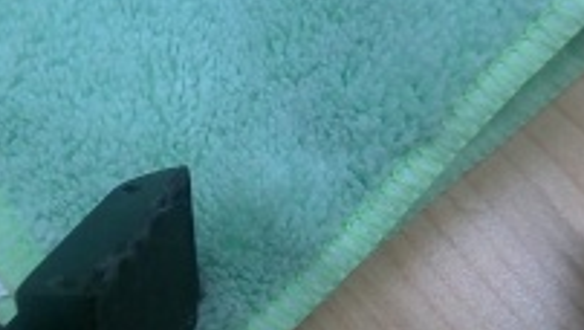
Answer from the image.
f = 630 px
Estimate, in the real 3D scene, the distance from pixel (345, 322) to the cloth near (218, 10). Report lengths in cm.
5.9 cm.
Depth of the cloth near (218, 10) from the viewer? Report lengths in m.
0.110 m.
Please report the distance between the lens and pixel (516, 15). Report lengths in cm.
9.3 cm.
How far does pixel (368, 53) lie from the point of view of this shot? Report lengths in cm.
9.9 cm.
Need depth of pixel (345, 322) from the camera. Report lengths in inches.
4.4 in.
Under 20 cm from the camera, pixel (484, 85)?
Yep.
